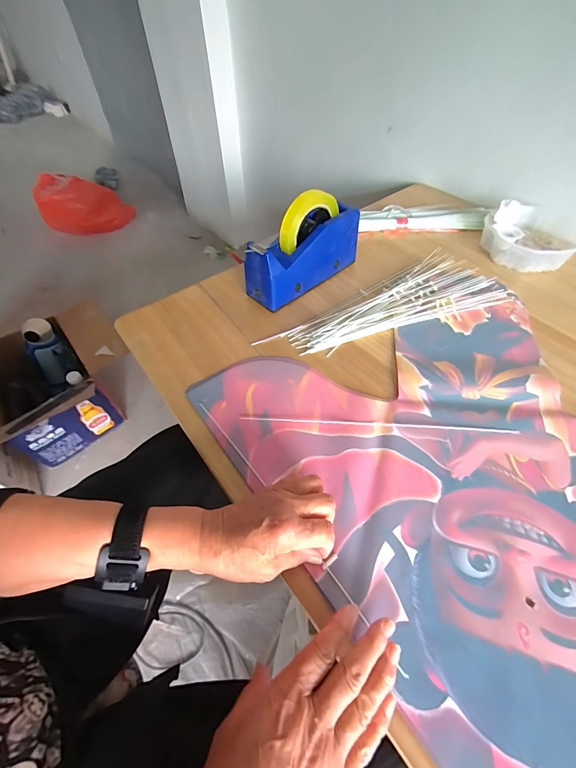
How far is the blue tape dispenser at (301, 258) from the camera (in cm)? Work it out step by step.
Endpoints: (259, 304), (358, 209)
Actual size ≈ 21.8 cm
Size in pixels = √((358 - 259)² + (304 - 209)²) = 137 px
Focal length ≈ 330 px
Depth = focal length · actual size / size in pixels = 330 · 21.8 / 137 = 52.5 cm
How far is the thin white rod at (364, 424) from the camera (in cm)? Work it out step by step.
Endpoints: (240, 417), (518, 431)
Actual size ≈ 33.6 cm
Size in pixels = √((518 - 240)² + (431 - 417)²) = 278 px
Depth = focal length · actual size / size in pixels = 330 · 33.6 / 278 = 39.9 cm
